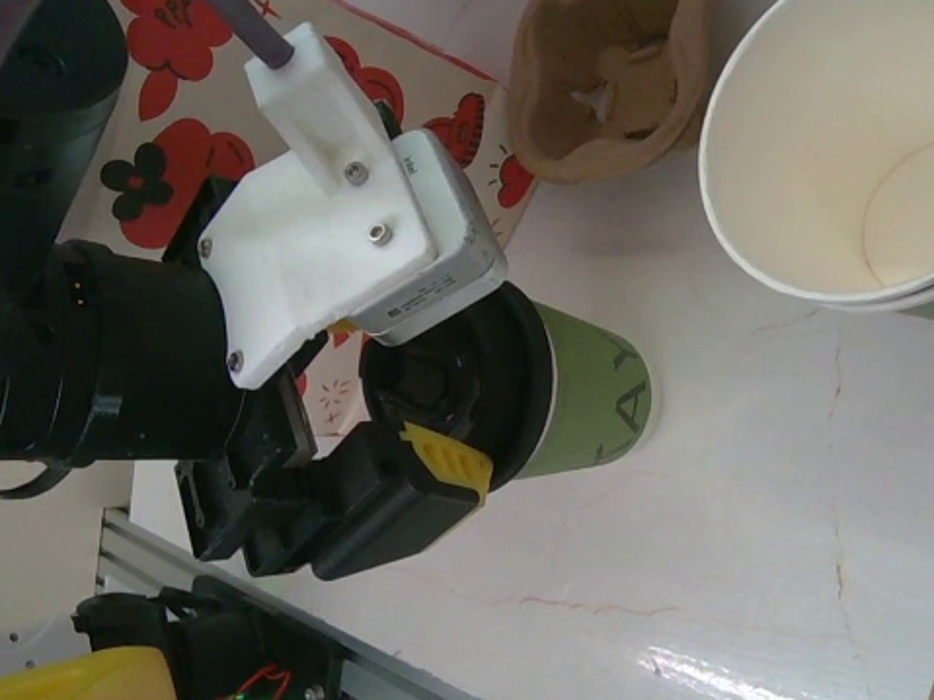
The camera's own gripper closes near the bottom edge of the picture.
Q1. Determine how far the end effector tips are from the cup at (888, 119). Report lengths in meters. Round it. Answer in a sentence.
A1. The cup at (888, 119) is located 0.24 m from the end effector's fingertips.

